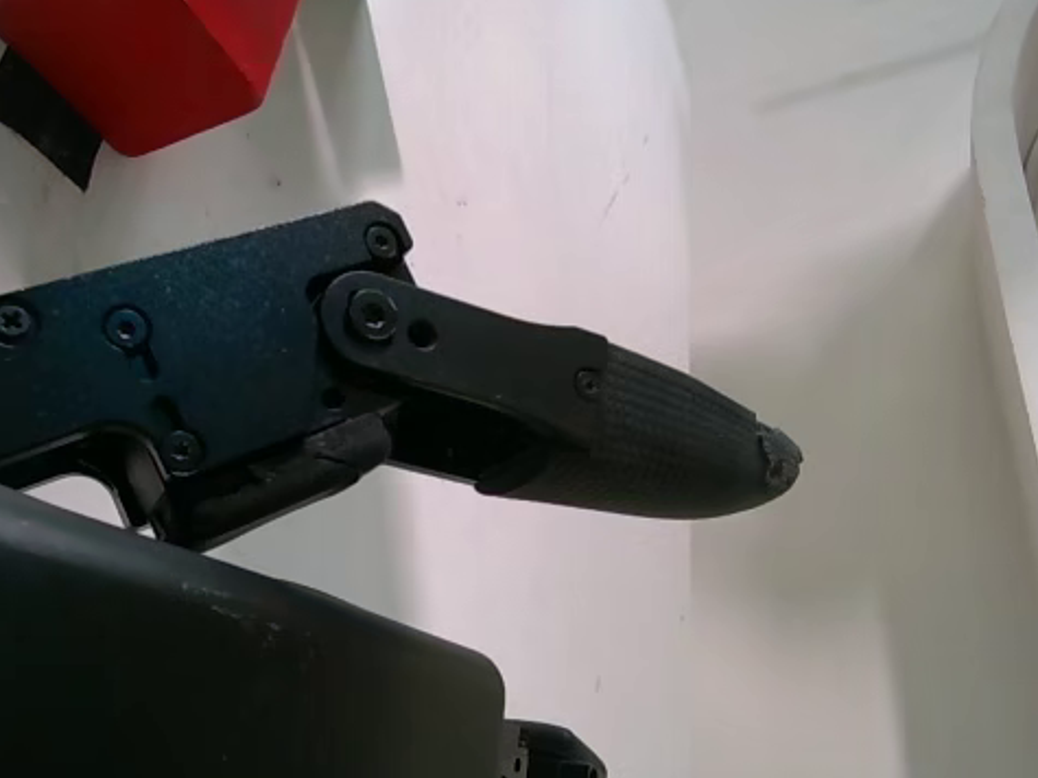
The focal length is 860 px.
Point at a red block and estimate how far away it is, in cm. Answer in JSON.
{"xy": [156, 22], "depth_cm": 17.4}
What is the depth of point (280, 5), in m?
0.20
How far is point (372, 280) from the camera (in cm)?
9.0
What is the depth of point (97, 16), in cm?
17.4
